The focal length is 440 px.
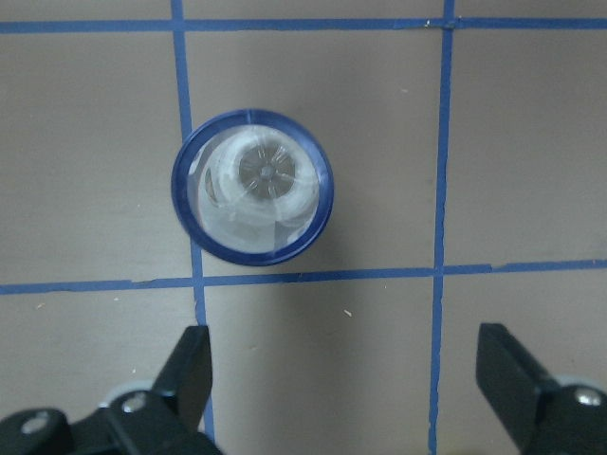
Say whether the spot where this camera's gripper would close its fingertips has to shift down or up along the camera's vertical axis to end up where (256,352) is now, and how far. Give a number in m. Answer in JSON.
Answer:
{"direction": "down", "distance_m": 0.091}

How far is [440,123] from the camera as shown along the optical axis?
0.424 metres

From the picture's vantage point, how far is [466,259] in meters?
0.450

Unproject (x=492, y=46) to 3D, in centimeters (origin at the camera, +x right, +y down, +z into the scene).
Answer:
(17.0, -16.8, 41.4)

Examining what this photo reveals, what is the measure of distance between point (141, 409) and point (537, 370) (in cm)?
9.6

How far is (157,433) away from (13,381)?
461mm

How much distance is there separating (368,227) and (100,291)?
26.9 centimetres

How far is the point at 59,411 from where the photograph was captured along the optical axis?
0.098 m

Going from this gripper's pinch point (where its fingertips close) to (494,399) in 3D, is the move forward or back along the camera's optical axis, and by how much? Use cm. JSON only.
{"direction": "back", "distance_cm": 2.9}

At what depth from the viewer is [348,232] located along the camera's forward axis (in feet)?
1.433

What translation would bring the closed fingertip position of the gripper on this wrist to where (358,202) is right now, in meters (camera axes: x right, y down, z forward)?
(0.034, -0.061, 0.273)

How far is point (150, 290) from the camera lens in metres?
0.434

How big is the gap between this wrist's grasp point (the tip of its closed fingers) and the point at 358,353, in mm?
317

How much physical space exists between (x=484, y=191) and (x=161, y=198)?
12.32 inches

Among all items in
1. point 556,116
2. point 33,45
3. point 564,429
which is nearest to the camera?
point 564,429

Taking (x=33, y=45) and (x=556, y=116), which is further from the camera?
(x=556, y=116)

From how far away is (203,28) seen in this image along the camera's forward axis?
1.295 ft

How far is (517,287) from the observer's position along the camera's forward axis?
18.08 inches

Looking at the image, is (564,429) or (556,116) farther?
(556,116)

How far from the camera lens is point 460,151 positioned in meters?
0.430

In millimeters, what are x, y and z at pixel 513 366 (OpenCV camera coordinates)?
(53, 37, 117)

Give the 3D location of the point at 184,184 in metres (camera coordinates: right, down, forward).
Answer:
(-0.063, -0.020, 0.219)

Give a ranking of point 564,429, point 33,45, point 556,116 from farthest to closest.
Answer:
point 556,116
point 33,45
point 564,429

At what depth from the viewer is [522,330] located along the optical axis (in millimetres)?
469

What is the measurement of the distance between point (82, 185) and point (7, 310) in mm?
147

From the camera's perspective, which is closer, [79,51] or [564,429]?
[564,429]

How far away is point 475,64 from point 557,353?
12.40 inches
